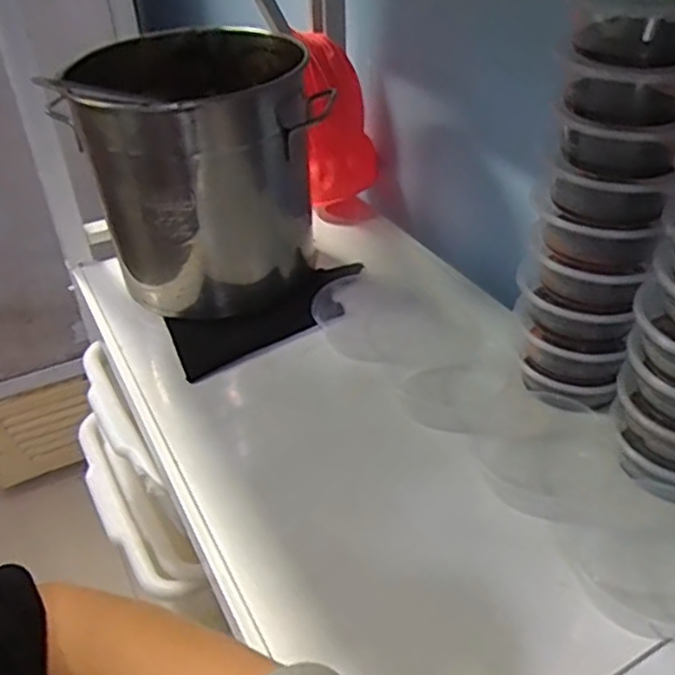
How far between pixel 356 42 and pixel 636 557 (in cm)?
67.0

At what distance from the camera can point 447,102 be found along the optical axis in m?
0.823

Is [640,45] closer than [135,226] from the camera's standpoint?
Yes

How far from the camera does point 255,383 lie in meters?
0.673

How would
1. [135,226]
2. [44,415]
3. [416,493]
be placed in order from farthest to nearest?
1. [44,415]
2. [135,226]
3. [416,493]

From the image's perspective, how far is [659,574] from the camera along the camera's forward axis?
48.9cm

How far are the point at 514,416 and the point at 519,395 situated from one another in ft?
0.061

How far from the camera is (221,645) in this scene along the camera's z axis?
0.972 feet

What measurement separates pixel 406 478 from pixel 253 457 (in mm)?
132

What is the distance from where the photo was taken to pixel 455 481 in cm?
56.4

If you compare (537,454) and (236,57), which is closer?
(537,454)

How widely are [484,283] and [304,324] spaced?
308mm

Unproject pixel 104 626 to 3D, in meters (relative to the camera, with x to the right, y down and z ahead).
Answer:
(-0.103, 0.128, 0.305)

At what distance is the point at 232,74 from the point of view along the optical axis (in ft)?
2.561

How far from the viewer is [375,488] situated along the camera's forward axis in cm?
57.7

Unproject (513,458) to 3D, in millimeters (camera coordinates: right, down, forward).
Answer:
(146, 101, 576)

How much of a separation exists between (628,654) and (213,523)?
12.30 inches

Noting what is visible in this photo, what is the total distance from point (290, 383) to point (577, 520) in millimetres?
287

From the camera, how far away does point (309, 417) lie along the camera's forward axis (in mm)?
631

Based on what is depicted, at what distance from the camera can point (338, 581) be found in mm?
521

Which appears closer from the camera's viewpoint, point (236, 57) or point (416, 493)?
point (416, 493)

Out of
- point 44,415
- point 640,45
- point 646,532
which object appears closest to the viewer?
point 640,45

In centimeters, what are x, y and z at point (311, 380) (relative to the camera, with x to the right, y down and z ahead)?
(-2.5, 4.2, 67.0)
